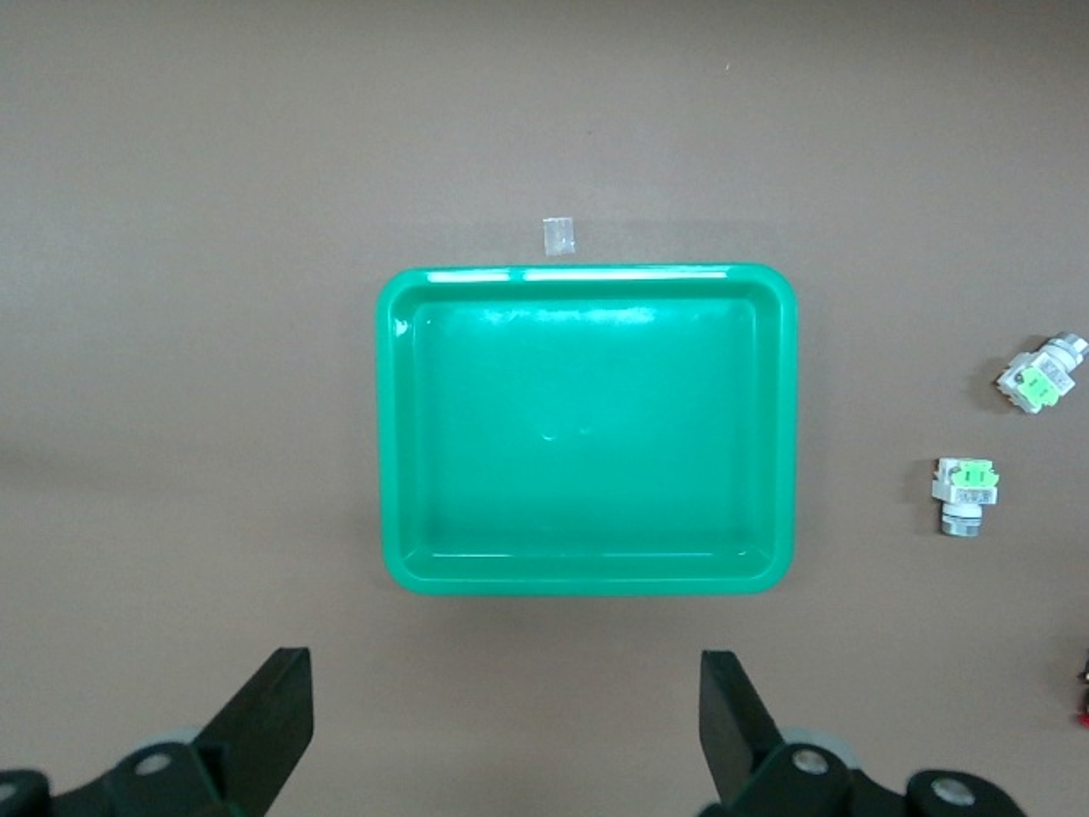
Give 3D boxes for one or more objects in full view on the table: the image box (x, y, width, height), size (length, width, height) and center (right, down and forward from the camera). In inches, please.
white green push-button switch: [932, 458, 67, 78]; [2.4, 1.9, 0.7]; [13.8, 2.9, 21.5] in
green plastic tray: [376, 264, 420, 330]; [13.1, 10.5, 1.3]; [1.3, 0.8, 21.4] in

